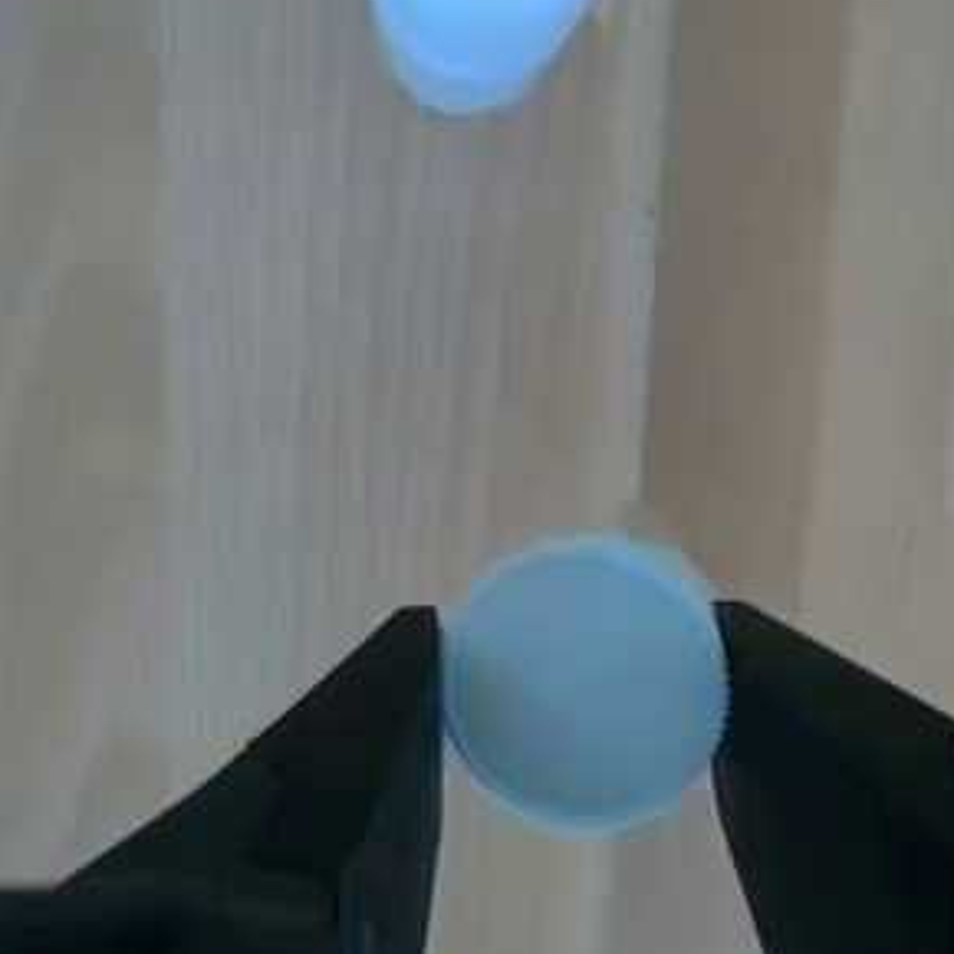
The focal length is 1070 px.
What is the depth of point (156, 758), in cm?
21.8
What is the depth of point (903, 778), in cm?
7.1
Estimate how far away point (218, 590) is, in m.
0.21
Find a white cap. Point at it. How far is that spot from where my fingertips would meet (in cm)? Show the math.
Where the fingertips would meet: pixel (574, 658), depth ≈ 10.9 cm
White cap: pixel (583, 656), depth ≈ 9.7 cm
Forward = object depth - fingertip depth = 9.7 - 10.9 = -1.2 cm
Right of the fingertips ≈ 0.0 cm
Down from the fingertips ≈ -0.2 cm
Straight-line distance = sqrt(forward^2 + right^2 + down^2) = sqrt((-1.2)^2 + 0.0^2 + (-0.2)^2) = 1.2 cm
